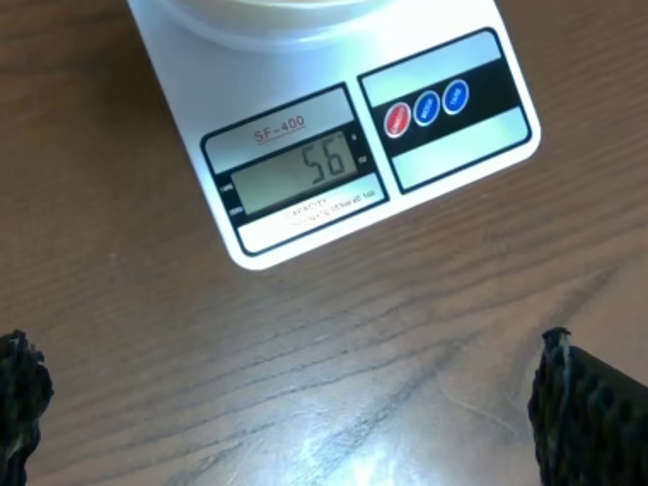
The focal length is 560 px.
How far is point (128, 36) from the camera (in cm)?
25.9
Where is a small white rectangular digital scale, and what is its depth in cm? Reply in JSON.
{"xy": [345, 121], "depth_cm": 24.5}
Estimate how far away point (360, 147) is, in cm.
24.6
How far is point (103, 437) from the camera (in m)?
0.245
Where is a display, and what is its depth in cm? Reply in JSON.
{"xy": [314, 164], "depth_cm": 24.4}
